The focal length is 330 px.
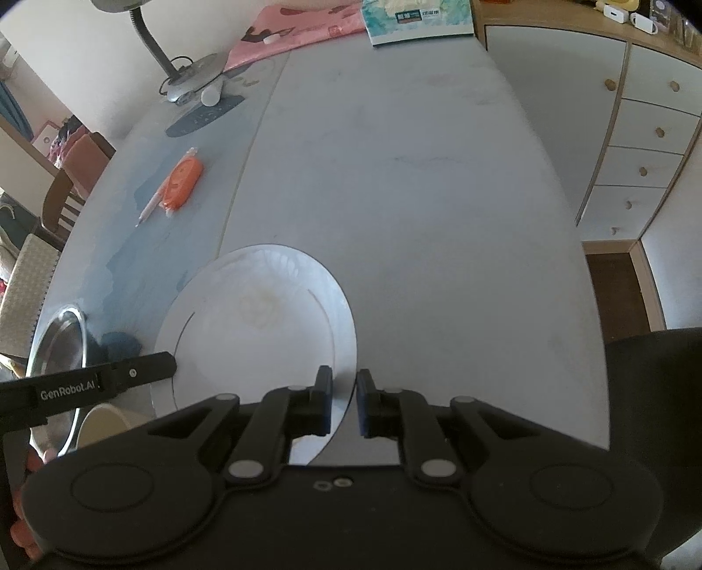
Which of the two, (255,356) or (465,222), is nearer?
(255,356)

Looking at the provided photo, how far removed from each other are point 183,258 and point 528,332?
32.4 centimetres

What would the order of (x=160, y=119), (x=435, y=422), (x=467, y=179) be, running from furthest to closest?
1. (x=160, y=119)
2. (x=467, y=179)
3. (x=435, y=422)

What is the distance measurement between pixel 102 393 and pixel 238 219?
221mm

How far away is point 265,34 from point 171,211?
525 mm

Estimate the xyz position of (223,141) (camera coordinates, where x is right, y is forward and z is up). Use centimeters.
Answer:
(-16.8, 39.3, 21.8)

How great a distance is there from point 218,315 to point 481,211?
0.204 m

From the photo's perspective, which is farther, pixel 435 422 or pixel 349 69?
pixel 349 69

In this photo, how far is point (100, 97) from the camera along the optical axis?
2.371 ft

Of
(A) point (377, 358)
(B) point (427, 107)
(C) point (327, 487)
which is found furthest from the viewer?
(B) point (427, 107)

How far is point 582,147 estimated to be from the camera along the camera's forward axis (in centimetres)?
51.2

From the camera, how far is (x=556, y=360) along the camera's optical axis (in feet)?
0.565

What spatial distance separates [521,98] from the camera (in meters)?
0.449

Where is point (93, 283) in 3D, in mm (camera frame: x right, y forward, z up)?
(-365, 372, 23)

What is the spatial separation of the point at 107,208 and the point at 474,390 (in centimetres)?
61.5

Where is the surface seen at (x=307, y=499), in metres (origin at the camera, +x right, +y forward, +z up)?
(-0.006, 0.049, -0.035)

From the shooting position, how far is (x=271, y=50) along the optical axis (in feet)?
1.620

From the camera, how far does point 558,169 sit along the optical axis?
59.4cm

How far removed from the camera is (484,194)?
23.5 centimetres

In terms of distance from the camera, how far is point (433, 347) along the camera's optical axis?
203mm

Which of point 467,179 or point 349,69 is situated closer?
point 467,179

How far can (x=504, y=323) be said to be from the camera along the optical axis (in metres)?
0.193

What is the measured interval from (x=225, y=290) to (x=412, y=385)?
132 millimetres
